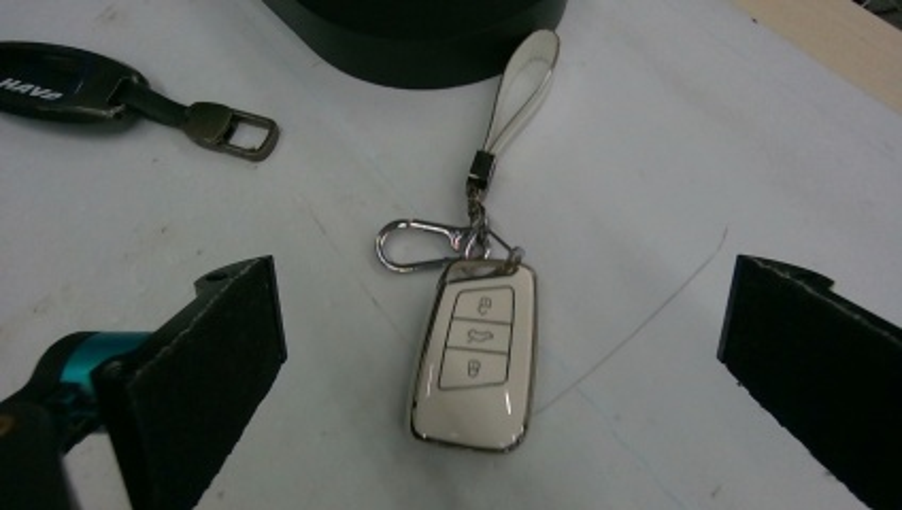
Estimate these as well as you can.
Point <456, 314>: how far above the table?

1.6cm

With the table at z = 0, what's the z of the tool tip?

6.7cm

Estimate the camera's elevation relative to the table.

17.3cm

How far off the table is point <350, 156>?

0.0cm

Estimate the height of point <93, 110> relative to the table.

1.6cm

